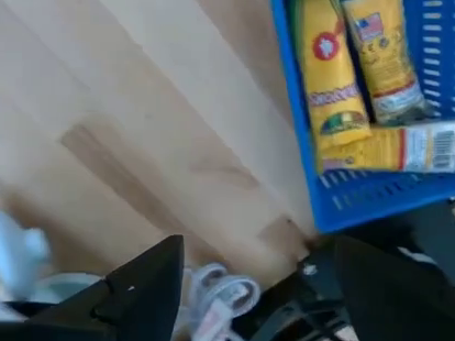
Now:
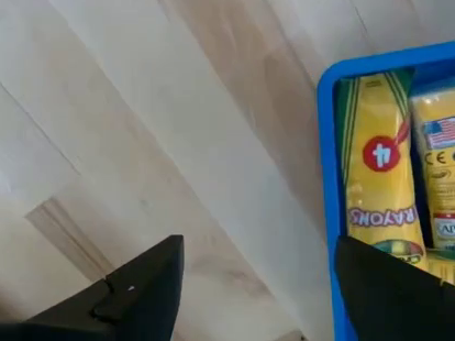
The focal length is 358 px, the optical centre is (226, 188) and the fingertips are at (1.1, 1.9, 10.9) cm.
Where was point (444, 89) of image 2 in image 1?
out of view
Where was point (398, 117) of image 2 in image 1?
[334, 16]
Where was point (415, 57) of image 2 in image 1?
out of view
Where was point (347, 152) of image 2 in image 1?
[300, 47]
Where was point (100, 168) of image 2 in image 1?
[113, 92]
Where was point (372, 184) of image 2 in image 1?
[321, 71]
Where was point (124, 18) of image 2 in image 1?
out of view
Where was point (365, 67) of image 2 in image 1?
out of view
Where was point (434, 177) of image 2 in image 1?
[368, 64]
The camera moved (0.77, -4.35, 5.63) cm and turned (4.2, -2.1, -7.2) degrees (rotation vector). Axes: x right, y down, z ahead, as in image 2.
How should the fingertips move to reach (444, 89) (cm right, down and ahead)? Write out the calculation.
In image 1: out of view, so can't triangulate
Depth by eye ≈ 14.7 cm
Right of the camera = (x - centre x) × depth / focal length = (444 - 226) × 14.7 / 358 = 9.0 cm
Down from the camera = (y - centre y) × depth / focal length = (89 - 188) × 14.7 / 358 = -4.1 cm
Offset = (right, down, depth) - fingertips = (9.0, -4.1, 14.7) - (1.1, 1.9, 10.9) = (7.9, -6.0, 3.8) cm
Is that point where the fingertips would close? no
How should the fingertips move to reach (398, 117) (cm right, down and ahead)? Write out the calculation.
In image 1: (334, 16)
Lens distortion: small
Corrected for the turn = (334, 16) rotated by (-4.2, 2.1, 7.2) degrees = (364, 60)
Disparity in y = 60 - 117 = -57 px
Pixels from centre = 60 - 188 = -128 px
Depth = (focal length × move down - pixels from centre × move ahead) / disparity = (358 × (-4.35) - (-128) × 5.63) / (-57) = (-1557.3 - (-720.64)) / (-57) = -836.66 / (-57) = 14.7 cm
Right of the camera = (x - centre x) × depth / focal length = (398 - 226) × 14.7 / 358 = 7.1 cm
Down from the camera = (y - centre y) × depth / focal length = (117 - 188) × 14.7 / 358 = -2.9 cm
Offset = (right, down, depth) - fingertips = (7.1, -2.9, 14.7) - (1.1, 1.9, 10.9) = (6.0, -4.8, 3.8) cm
Is that point where the fingertips would close? no
